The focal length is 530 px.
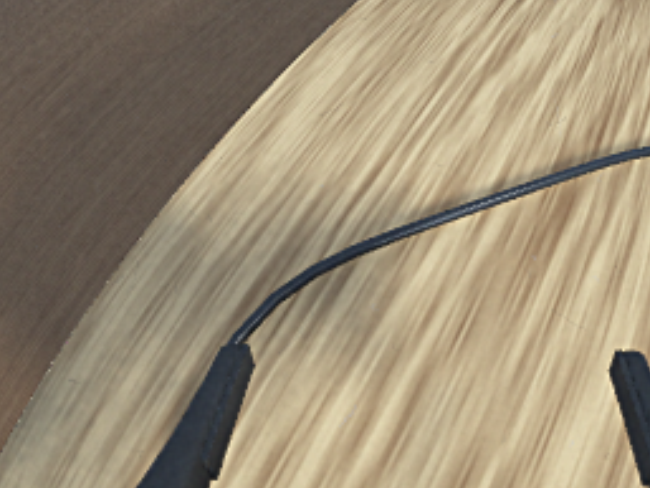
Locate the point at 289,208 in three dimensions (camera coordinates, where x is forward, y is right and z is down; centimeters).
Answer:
(21.5, -1.5, -1.4)

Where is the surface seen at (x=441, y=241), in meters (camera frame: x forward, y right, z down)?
(0.199, 0.045, -0.001)

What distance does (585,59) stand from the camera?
0.818ft

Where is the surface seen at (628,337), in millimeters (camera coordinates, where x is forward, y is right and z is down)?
(168, 111, 35)

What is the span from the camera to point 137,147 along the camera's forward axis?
1333 mm

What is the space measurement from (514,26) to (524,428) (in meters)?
0.220

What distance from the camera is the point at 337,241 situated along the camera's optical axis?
204 mm

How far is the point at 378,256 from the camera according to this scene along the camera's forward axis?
19.9 cm

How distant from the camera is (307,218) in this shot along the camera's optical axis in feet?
0.694

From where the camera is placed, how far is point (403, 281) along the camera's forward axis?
19.2 cm

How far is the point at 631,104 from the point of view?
229mm

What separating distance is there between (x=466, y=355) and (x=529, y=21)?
0.206 m

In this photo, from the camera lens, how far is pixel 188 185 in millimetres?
228

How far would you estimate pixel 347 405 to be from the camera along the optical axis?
0.170m
